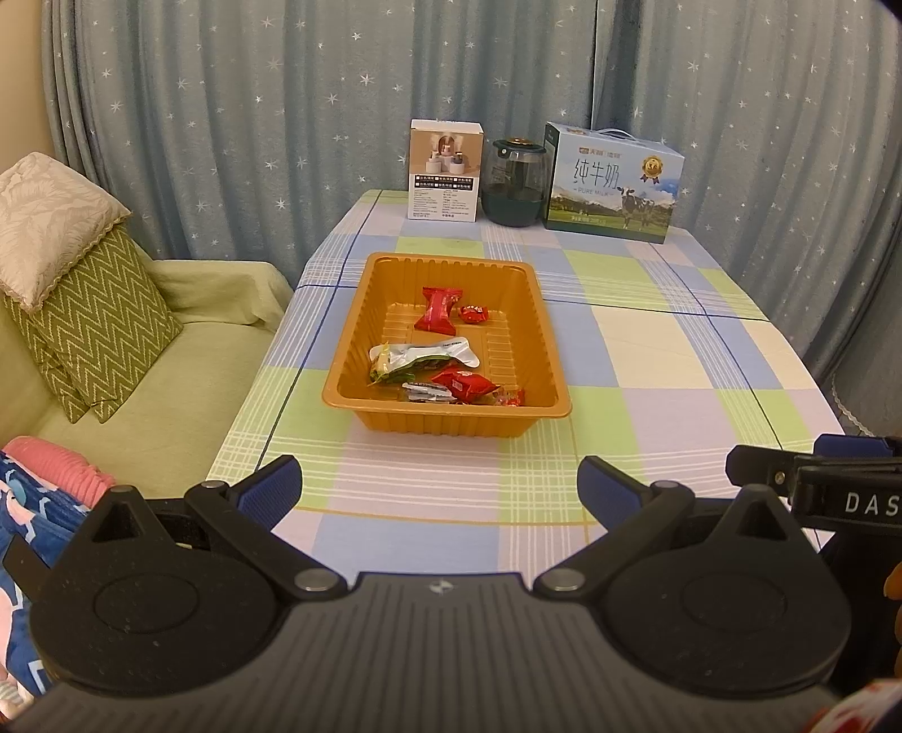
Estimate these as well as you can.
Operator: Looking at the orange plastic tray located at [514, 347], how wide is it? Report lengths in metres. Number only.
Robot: 0.216
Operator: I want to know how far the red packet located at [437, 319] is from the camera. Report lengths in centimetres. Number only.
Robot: 51.4
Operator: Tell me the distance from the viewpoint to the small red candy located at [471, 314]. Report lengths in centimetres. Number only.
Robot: 53.5
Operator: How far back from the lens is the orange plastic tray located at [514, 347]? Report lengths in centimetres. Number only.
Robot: 50.4
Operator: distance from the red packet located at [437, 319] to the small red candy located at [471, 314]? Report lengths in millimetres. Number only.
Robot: 49
